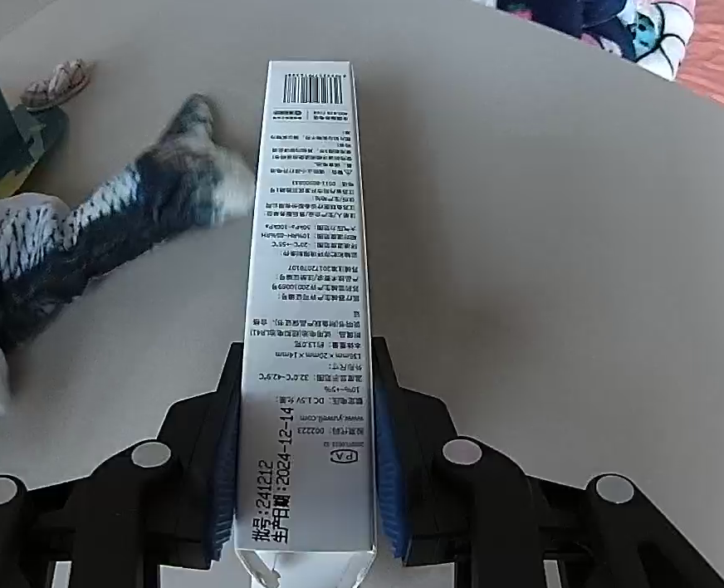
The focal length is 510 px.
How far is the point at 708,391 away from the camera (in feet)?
0.45

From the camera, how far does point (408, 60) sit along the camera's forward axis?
0.21 meters

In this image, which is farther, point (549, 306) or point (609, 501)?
point (549, 306)

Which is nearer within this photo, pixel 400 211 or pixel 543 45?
pixel 400 211

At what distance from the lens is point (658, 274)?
0.16m

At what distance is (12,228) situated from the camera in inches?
5.33

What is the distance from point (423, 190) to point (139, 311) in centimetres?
10.6

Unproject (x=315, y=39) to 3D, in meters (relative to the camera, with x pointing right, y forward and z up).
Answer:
(-0.021, 0.224, 0.122)

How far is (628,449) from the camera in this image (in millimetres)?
131

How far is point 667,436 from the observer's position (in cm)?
13.1

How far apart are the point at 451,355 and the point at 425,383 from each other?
0.038 ft

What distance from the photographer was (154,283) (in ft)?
0.54

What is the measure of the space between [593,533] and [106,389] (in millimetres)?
139

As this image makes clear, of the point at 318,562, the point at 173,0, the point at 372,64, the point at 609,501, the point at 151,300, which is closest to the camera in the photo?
the point at 609,501

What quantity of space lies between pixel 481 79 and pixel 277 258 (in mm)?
143

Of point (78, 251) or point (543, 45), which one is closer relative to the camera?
point (78, 251)

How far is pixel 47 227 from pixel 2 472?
0.276 ft

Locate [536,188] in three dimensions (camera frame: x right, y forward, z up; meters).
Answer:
(0.064, 0.176, 0.037)

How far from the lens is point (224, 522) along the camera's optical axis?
0.269ft

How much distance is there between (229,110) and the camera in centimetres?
20.2

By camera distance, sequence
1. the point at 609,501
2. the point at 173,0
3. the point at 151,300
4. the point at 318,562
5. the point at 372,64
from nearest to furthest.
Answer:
the point at 609,501, the point at 318,562, the point at 151,300, the point at 372,64, the point at 173,0

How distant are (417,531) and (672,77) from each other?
0.68 metres

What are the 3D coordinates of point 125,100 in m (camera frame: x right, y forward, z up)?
(-0.111, 0.211, 0.090)
